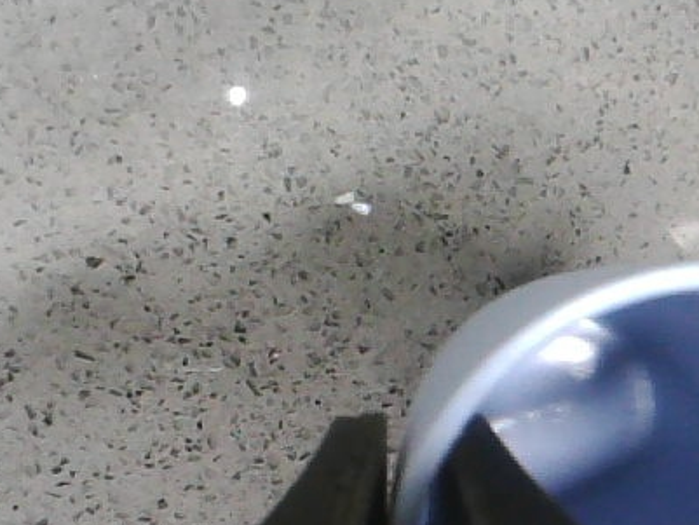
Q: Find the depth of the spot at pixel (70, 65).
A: 20.7 centimetres
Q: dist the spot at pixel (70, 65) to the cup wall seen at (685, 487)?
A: 16.5 centimetres
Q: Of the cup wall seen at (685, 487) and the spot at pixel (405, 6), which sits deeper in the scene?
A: The spot at pixel (405, 6)
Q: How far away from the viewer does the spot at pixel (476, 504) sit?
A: 9.1 centimetres
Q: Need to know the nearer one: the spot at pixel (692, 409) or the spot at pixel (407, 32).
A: The spot at pixel (692, 409)
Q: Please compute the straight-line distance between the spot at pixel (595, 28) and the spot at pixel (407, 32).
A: 5.0 centimetres
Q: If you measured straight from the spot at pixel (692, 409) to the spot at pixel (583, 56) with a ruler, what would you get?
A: 9.8 centimetres
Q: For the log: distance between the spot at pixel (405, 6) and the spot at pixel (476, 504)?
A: 15.4 centimetres
